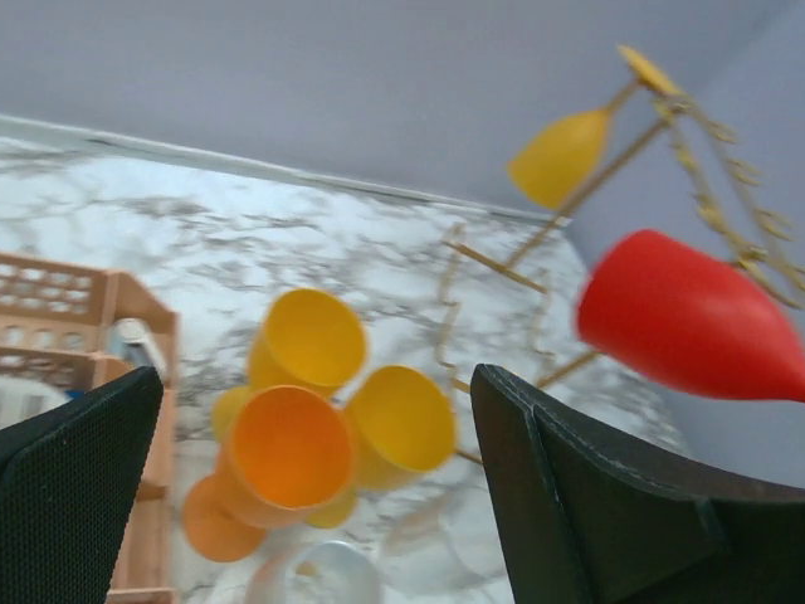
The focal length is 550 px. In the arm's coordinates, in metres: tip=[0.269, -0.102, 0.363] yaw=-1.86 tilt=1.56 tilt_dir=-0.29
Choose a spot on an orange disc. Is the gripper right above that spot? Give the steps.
Orange disc: at (223, 537)
Spot straight below the gripper: below the image
Offset right in the image ≈ 0.065 m
Offset up in the image ≈ 0.061 m
Image right, in the arm's axes = (cos(yaw), sin(yaw)) = (cos(-1.86), sin(-1.86)) = (-0.285, -0.958)
Image up, in the arm's axes = (-sin(yaw), cos(yaw)) = (0.958, -0.285)
Move = offset right × image right + offset up × image up = 0.065 × (-0.285, -0.958) + 0.061 × (0.958, -0.285) = (0.040, -0.080) m
Goal = tip + move = (0.269, -0.102) + (0.040, -0.080) = (0.309, -0.182) m
Length of the move = √(0.040² + (-0.080)²) = 0.089 m
Lined up (within 0.02 m)? 0.089 ≥ 0.02, so no
